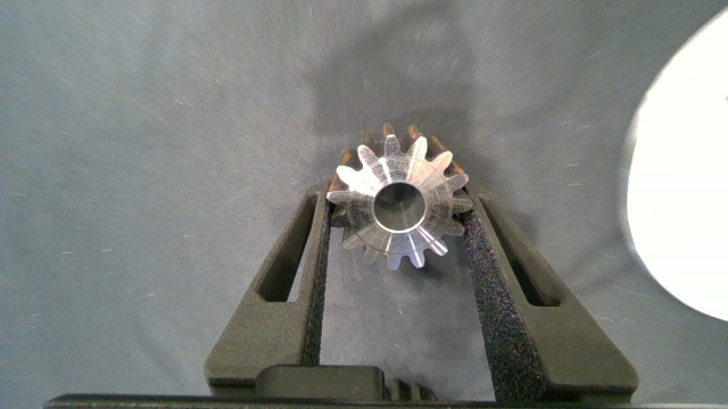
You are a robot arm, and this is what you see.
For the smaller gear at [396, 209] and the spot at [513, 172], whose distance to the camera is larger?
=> the spot at [513, 172]
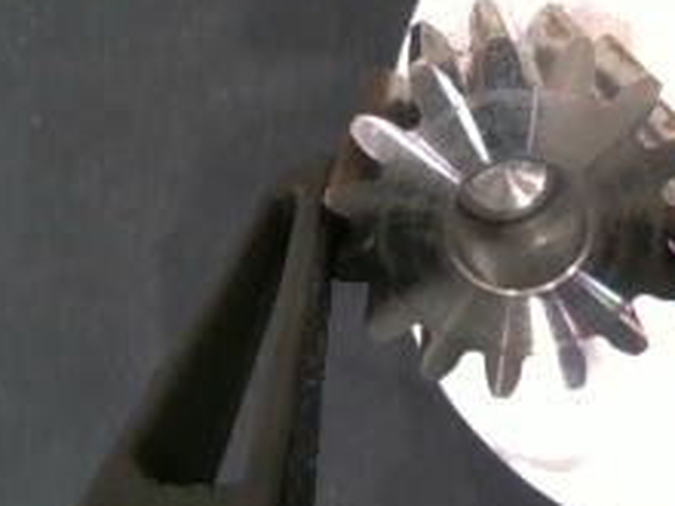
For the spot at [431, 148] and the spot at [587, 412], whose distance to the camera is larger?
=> the spot at [587, 412]
